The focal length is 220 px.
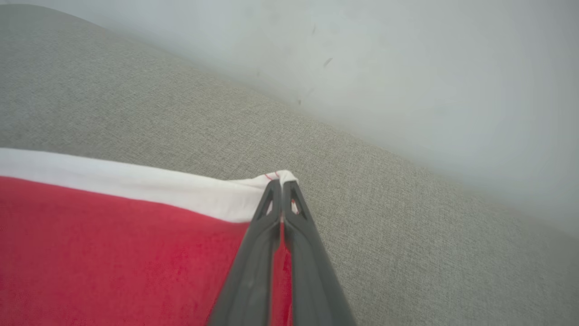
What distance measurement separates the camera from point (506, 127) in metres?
0.290

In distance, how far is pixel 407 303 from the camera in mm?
147

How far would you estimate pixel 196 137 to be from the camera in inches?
8.07

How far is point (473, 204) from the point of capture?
217 mm

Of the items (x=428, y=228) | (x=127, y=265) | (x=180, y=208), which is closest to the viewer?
(x=127, y=265)

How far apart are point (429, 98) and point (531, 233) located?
0.202 m

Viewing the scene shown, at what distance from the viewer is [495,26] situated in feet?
0.748

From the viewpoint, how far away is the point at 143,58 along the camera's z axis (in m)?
0.273

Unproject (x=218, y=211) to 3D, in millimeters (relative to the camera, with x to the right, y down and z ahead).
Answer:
(-51, 23, 156)

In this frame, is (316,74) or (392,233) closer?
(392,233)

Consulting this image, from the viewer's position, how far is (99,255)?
13.5cm

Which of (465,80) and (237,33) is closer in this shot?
(465,80)

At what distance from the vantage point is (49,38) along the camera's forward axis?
10.55 inches

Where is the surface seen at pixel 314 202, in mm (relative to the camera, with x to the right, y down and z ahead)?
(20, 19, 183)

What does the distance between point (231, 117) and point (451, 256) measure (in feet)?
0.773

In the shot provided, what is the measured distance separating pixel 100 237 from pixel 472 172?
47.7cm

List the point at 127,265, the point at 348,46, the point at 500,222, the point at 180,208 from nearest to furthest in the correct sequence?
the point at 127,265, the point at 180,208, the point at 500,222, the point at 348,46

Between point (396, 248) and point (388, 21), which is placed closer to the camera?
point (396, 248)

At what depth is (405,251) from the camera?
17.0 centimetres

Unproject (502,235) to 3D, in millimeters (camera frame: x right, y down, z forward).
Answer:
(198, 52, 198)

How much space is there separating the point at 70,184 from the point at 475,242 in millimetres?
324

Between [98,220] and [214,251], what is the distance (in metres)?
0.084

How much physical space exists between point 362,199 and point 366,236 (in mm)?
34
